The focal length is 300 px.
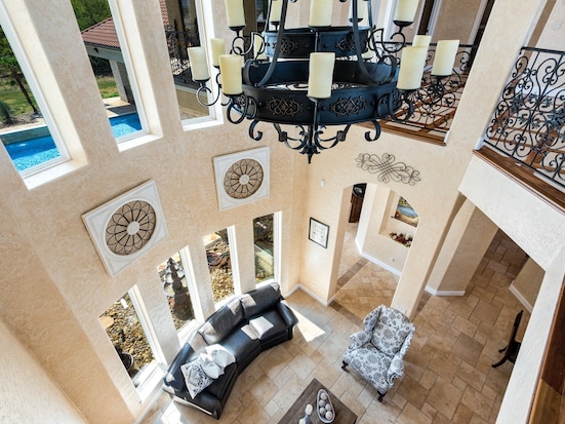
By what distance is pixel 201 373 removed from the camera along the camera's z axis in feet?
13.6

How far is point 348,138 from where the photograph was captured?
14.1 feet

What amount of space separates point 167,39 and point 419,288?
15.8ft

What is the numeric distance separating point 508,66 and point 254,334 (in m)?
4.76

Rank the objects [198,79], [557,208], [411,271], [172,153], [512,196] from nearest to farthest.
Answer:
[198,79] → [557,208] → [512,196] → [172,153] → [411,271]

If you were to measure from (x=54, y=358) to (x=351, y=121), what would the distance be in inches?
134

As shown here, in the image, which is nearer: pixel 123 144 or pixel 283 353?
pixel 123 144

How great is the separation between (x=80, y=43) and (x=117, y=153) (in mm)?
961

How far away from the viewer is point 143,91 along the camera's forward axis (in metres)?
3.15

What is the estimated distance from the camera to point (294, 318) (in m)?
5.23

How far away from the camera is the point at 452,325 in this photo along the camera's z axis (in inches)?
222

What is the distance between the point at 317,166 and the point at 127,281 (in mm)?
3230

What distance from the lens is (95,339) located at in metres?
3.16

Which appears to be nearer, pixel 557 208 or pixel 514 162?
pixel 557 208

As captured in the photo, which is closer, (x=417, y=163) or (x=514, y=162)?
(x=514, y=162)

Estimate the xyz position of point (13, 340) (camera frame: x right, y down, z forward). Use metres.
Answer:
(-2.17, 1.03, 2.30)

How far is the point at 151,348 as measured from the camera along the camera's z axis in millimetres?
4429

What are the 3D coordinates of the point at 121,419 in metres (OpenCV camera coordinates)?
(-2.15, 2.76, 3.87)

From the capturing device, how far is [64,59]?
7.72ft

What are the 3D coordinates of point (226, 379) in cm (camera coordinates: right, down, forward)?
(-83, 244, 430)

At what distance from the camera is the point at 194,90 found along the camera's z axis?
12.1ft

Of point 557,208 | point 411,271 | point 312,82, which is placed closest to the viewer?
point 312,82

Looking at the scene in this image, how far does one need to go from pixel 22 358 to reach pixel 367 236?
20.5 ft
